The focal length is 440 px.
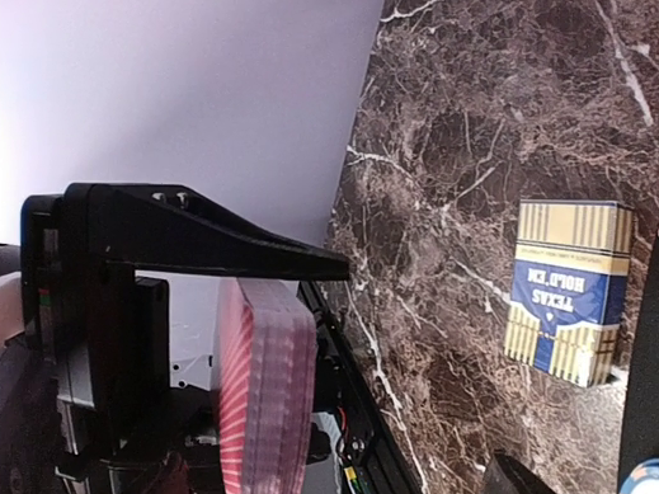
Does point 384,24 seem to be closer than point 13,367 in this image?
No

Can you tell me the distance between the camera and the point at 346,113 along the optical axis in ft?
1.805

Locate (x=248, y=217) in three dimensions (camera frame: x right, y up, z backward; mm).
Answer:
(-109, 39, -579)

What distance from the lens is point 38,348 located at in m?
0.113

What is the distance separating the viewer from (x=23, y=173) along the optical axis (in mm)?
455

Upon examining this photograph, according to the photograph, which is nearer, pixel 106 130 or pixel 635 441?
pixel 635 441

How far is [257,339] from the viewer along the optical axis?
0.293ft

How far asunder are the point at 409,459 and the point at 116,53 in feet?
1.735

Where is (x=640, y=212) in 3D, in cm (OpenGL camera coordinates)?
(15.1, 1.8, -17.4)

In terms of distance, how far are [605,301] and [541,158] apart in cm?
10.3

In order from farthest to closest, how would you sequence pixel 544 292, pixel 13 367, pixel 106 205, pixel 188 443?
pixel 544 292, pixel 188 443, pixel 106 205, pixel 13 367

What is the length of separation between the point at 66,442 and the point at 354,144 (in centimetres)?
44.2

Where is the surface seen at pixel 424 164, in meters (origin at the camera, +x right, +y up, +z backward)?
(0.082, 0.071, -0.365)

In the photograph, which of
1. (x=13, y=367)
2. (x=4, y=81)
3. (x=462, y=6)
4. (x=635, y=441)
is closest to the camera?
(x=13, y=367)

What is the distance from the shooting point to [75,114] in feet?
1.473

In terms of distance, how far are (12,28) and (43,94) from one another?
0.095 meters

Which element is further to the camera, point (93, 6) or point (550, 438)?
point (93, 6)

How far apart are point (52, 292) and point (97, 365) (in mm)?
26

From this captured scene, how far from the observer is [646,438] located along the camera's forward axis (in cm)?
15.2

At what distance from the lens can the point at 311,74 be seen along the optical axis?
1.688 feet

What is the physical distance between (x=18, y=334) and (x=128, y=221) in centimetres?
5.5

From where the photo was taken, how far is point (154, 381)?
0.532ft

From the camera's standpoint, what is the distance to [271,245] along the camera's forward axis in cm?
12.8
